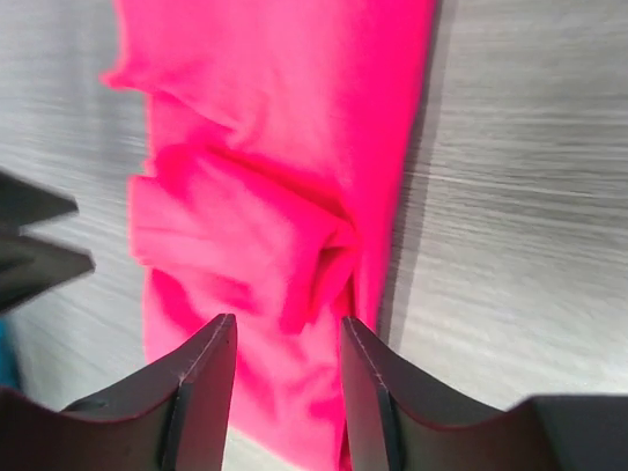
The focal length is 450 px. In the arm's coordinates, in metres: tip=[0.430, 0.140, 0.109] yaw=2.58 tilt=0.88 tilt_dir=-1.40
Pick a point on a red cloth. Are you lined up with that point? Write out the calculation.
Red cloth: at (283, 97)
Going straight down, the gripper lands at: (404, 273)
Gap right in the picture ≈ -0.057 m
Gap up in the picture ≈ 0.079 m
Picture right, in the arm's axes = (cos(yaw), sin(yaw)) = (cos(2.58), sin(2.58)) = (-0.846, 0.533)
Picture up, in the arm's axes = (-sin(yaw), cos(yaw)) = (-0.533, -0.846)
Move = gap right * picture right + gap up * picture up = -0.057 * (-0.846, 0.533) + 0.079 * (-0.533, -0.846) = (0.006, -0.097) m
New position = tip + move = (0.430, 0.140) + (0.006, -0.097) = (0.436, 0.043) m
Length of the move = sqrt(0.006^2 + (-0.097)^2) = 0.097 m
Lined up (within 0.02 m)? 0.097 >= 0.02, so no
